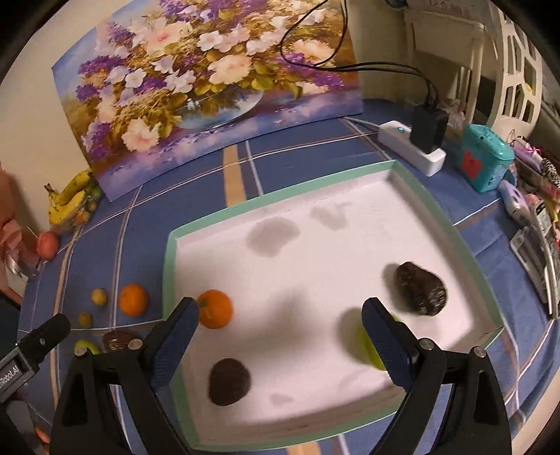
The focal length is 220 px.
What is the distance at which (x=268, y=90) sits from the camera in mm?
314

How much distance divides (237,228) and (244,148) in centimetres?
18.1

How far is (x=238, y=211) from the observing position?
23.6cm

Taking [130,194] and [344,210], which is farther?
[130,194]

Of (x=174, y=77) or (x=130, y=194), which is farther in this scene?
(x=130, y=194)

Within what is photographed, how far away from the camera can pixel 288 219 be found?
0.793 feet

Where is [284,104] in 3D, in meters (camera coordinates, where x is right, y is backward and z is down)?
(0.010, -0.338, -0.248)

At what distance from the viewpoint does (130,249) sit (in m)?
0.270

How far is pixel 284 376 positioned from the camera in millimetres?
153

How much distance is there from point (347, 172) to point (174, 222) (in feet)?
0.777

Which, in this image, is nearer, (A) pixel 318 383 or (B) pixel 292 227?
(A) pixel 318 383

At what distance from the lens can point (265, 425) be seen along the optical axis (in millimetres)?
130

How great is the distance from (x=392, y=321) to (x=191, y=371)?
18.1 centimetres

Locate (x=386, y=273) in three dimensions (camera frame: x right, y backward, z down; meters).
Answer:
(0.102, -0.185, 0.031)

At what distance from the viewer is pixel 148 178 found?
0.369 meters

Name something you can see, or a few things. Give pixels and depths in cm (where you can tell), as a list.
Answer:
- green fruit (370, 347)
- white tray (170, 252): 21.9 cm
- power strip (413, 146): 25.0 cm
- teal box (487, 161)

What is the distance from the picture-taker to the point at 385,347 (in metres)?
0.077

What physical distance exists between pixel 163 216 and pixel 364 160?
311mm
